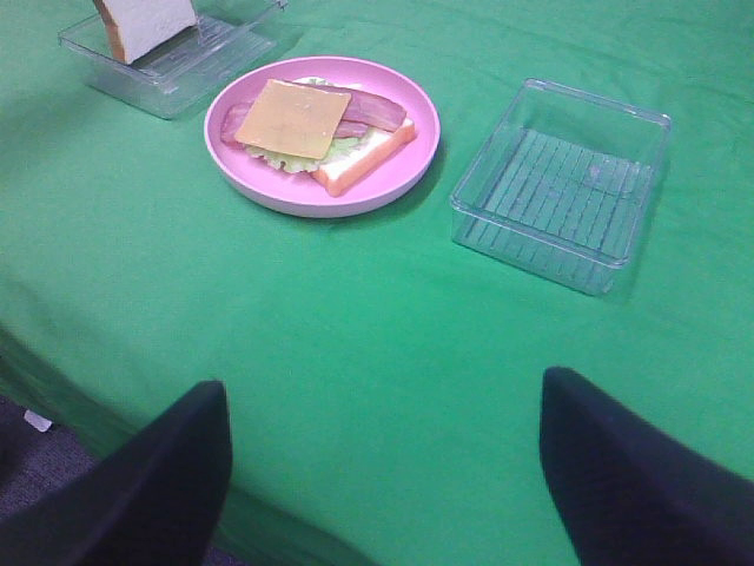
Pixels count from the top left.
- Is the plate at pixel 407,159 less than 20 cm away from the gripper tips or not? Reply YES or NO.
- NO
